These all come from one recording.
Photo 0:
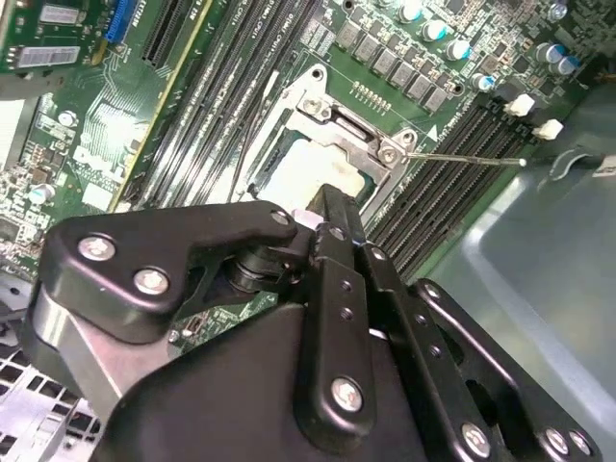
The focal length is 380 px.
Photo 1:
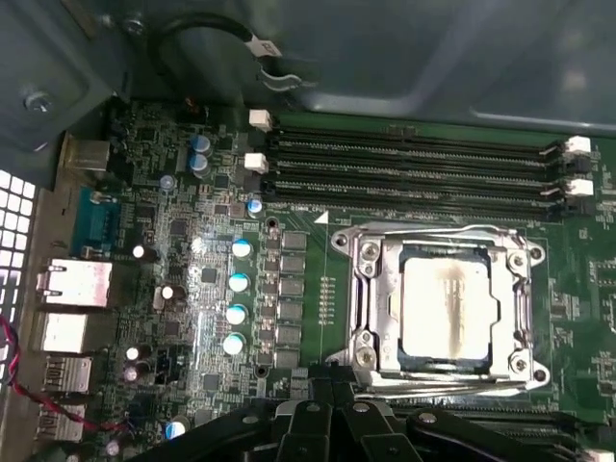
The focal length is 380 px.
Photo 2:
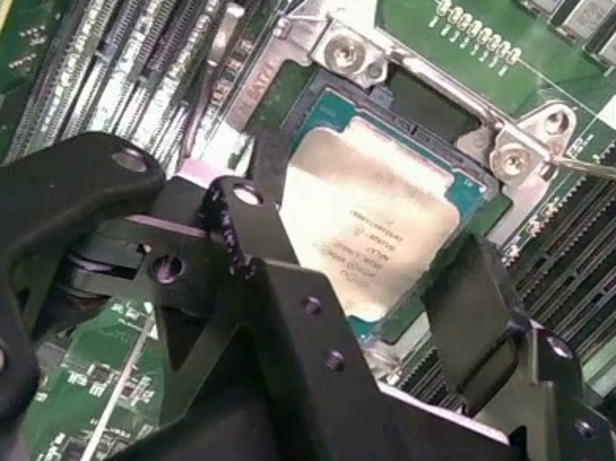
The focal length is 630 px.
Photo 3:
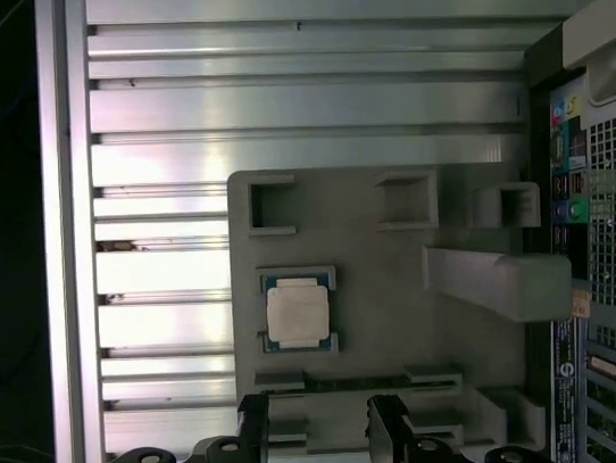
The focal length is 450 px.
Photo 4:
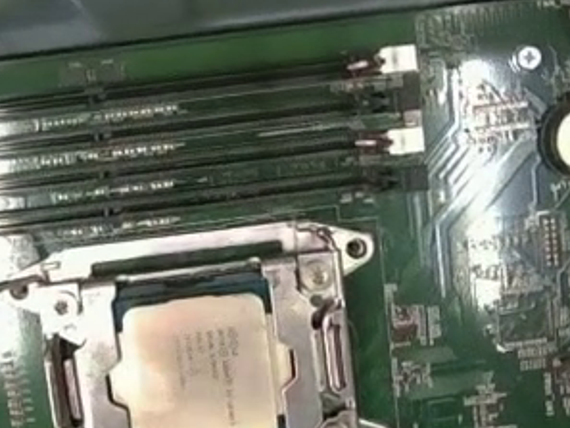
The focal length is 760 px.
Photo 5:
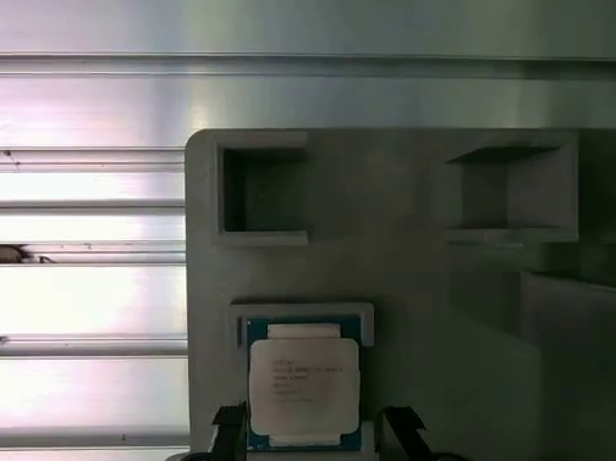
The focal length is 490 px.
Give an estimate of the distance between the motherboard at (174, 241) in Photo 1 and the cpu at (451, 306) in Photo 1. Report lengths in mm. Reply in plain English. A string stretched from the motherboard at (174, 241) in Photo 1 to the cpu at (451, 306) in Photo 1 would measure 129 mm.
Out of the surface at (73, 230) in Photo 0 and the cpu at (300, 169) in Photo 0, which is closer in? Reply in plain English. Of the cpu at (300, 169) in Photo 0 and the surface at (73, 230) in Photo 0, the one nearer the lens is the surface at (73, 230) in Photo 0.
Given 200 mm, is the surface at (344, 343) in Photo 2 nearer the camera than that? yes
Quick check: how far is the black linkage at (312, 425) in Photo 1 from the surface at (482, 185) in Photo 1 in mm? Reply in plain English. Between the black linkage at (312, 425) in Photo 1 and the surface at (482, 185) in Photo 1, the distance is 140 mm.
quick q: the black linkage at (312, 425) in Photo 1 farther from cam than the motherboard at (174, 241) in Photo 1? no
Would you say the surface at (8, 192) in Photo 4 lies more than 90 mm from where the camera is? yes
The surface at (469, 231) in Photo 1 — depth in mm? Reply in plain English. The camera depth at the surface at (469, 231) in Photo 1 is 182 mm.
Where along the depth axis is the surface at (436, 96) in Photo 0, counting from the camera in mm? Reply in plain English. The depth of the surface at (436, 96) in Photo 0 is 183 mm.
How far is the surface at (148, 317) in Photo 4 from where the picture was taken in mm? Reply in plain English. The distance between the lens and the surface at (148, 317) in Photo 4 is 205 mm.
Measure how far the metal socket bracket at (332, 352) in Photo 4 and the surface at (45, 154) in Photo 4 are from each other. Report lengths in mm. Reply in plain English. The distance separating the metal socket bracket at (332, 352) in Photo 4 and the surface at (45, 154) in Photo 4 is roughly 96 mm.
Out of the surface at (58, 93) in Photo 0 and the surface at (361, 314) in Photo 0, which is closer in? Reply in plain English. Between the surface at (58, 93) in Photo 0 and the surface at (361, 314) in Photo 0, the one that comes first in depth is the surface at (361, 314) in Photo 0.
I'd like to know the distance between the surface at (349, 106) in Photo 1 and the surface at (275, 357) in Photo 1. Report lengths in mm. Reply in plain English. distance from the surface at (349, 106) in Photo 1 to the surface at (275, 357) in Photo 1 is roughly 124 mm
